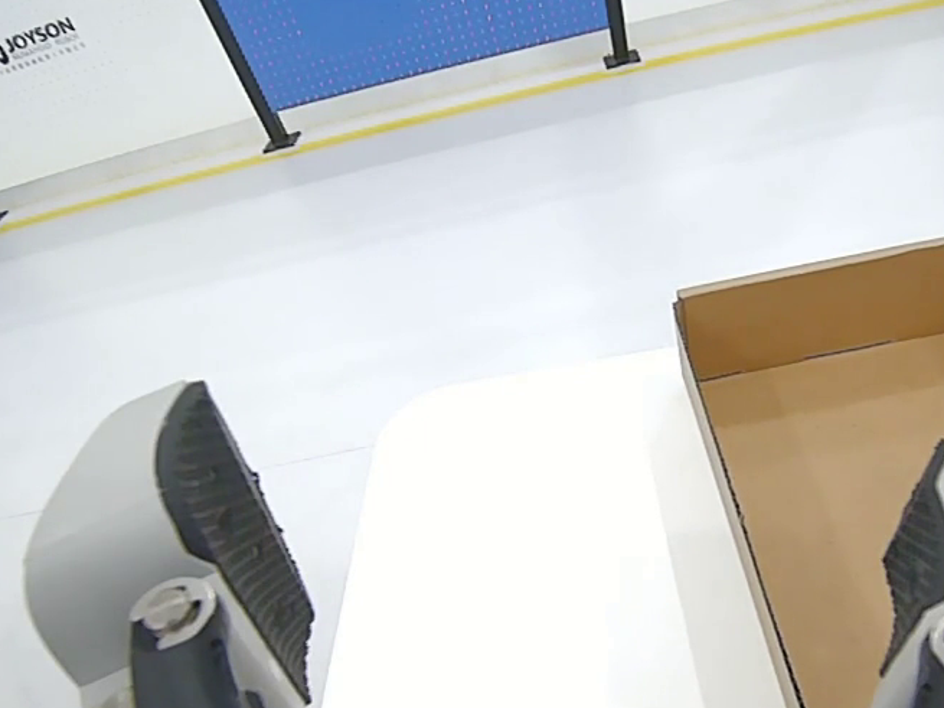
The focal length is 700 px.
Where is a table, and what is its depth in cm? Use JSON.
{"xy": [509, 612], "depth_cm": 34.1}
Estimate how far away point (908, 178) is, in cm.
171.9
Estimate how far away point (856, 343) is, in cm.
41.5
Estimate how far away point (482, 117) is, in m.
2.419
